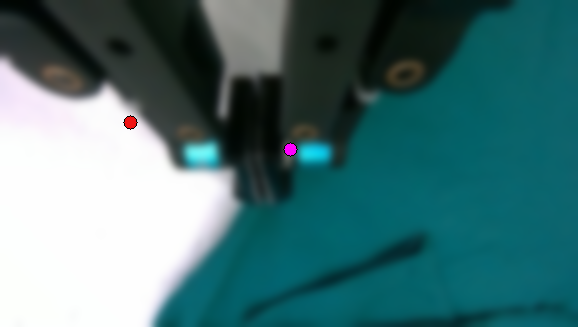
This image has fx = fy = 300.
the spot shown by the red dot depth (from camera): 101 mm
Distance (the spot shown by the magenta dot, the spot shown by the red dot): 57 mm
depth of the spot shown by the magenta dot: 90 mm
